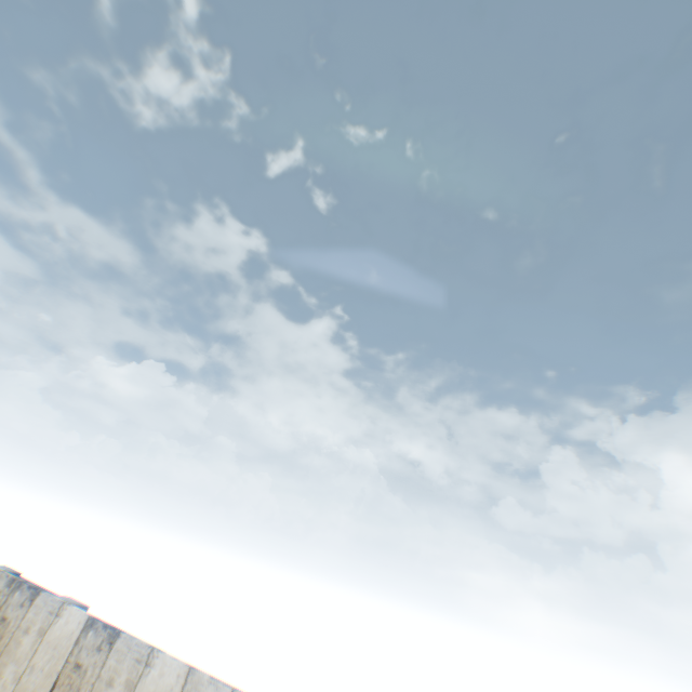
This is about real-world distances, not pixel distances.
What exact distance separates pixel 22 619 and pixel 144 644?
4.72 m

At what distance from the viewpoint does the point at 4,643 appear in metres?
9.45

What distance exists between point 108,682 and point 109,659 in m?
0.45

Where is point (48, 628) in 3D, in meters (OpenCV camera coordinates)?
(-7.98, 7.57, 9.27)

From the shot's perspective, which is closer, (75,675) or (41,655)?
(75,675)

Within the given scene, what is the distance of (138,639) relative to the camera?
8.27 metres

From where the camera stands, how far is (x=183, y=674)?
24.5ft

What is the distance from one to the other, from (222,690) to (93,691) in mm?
3474

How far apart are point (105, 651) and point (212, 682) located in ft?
10.8

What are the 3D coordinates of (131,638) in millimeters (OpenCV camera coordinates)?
(-5156, 7027, 8312)

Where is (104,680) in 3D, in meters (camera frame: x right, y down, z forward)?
(-5.55, 7.69, 7.95)

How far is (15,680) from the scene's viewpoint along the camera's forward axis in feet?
28.6

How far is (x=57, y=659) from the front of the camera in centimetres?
866

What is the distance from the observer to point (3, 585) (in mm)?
10711

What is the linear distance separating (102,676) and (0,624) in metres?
4.61

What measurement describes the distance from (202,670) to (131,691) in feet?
5.75

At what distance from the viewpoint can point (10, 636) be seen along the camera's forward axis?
9.53 metres

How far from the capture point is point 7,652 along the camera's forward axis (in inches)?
365

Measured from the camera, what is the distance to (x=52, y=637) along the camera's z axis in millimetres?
9062
